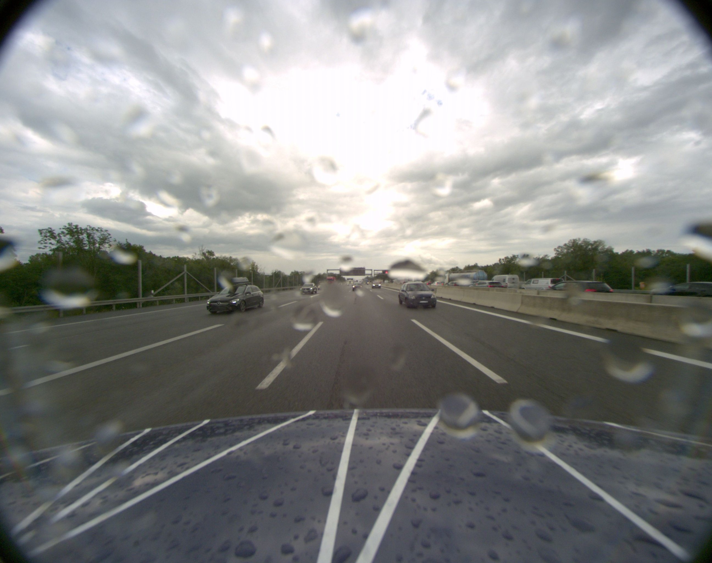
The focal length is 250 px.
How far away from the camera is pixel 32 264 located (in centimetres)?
1504

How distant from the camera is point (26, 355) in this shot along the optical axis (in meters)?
6.46

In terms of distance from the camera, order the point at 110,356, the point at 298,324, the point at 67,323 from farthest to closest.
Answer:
the point at 67,323 > the point at 298,324 > the point at 110,356

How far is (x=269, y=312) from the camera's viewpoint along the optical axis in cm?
1449

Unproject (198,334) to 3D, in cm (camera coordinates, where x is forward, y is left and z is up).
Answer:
(860, 547, -171)

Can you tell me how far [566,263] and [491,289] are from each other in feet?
255

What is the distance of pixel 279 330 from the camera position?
352 inches

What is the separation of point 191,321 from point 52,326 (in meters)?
6.23

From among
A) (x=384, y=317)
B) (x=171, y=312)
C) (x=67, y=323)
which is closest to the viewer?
(x=384, y=317)

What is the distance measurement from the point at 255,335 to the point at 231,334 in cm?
90

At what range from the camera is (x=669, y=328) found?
5.60m

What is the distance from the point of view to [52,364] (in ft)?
18.2

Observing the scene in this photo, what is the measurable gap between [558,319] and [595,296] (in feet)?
18.5

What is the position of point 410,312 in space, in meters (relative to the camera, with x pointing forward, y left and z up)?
(12.79, -2.70, -1.43)

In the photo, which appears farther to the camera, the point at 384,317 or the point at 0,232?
the point at 0,232

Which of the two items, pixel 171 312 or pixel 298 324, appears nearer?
pixel 298 324

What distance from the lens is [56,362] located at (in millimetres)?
5666

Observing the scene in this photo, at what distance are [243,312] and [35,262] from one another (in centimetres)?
1327

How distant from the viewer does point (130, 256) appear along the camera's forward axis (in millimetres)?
45896

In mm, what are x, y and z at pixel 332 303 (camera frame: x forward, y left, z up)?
(18696, 1858, -1466)

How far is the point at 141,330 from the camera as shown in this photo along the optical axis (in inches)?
379

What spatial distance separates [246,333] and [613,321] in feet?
36.1

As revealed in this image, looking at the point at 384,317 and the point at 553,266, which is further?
the point at 553,266
